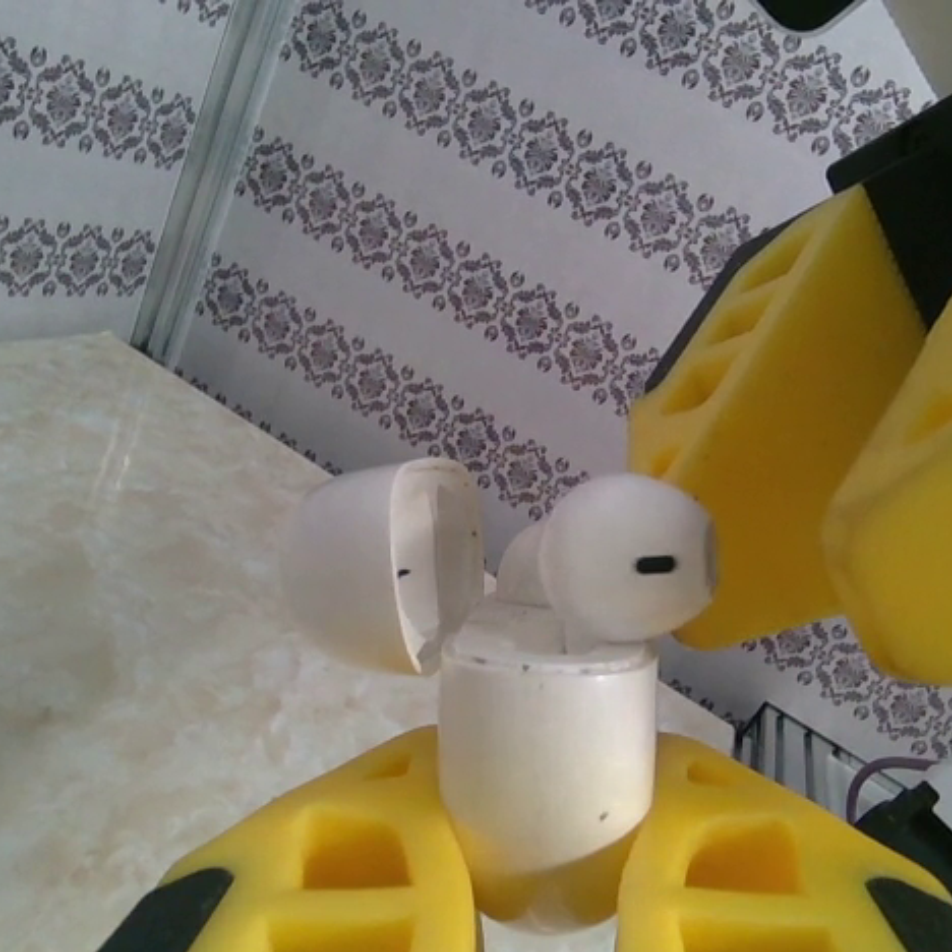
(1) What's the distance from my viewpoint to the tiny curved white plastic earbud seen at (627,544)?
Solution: 72 millimeters.
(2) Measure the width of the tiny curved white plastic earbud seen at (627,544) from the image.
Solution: 16 millimeters.
